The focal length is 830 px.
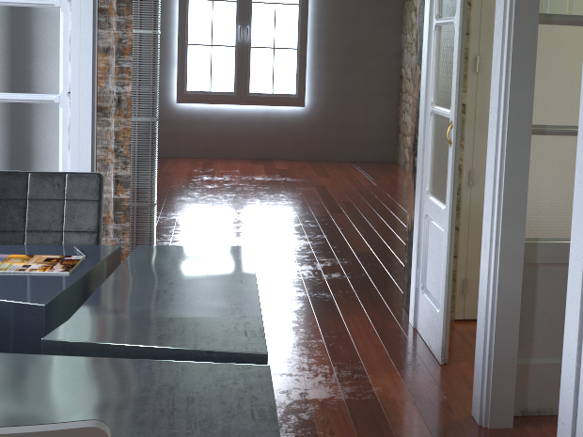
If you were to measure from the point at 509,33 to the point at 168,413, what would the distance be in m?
1.90

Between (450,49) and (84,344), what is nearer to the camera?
(84,344)

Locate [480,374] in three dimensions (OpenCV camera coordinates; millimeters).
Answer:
(741, 610, 3299)

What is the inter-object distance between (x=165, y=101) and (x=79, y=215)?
7.15m

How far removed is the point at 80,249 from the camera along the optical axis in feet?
10.5

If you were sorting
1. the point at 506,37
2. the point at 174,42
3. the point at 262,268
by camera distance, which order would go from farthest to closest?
the point at 174,42, the point at 262,268, the point at 506,37

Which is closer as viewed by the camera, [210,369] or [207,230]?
[210,369]

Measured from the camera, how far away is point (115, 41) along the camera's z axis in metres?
3.79

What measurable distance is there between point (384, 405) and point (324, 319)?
108 cm

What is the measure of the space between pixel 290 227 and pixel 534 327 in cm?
352

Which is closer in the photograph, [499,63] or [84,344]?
[84,344]

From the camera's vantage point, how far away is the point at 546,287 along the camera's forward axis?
3.32m

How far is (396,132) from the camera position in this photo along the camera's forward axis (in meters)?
10.6

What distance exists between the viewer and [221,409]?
1.88m

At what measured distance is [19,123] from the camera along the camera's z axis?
4181 mm

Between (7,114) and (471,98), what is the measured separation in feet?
7.67

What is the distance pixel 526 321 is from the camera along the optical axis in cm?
334

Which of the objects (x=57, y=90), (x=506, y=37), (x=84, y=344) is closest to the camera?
(x=84, y=344)

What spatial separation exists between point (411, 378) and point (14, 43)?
8.10 feet

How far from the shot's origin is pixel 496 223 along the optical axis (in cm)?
313

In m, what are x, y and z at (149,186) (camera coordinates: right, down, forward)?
(-0.65, -0.15, 3.91)

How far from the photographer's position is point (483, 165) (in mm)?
4369

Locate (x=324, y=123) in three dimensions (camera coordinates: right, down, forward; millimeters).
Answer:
(423, -1207, 10540)
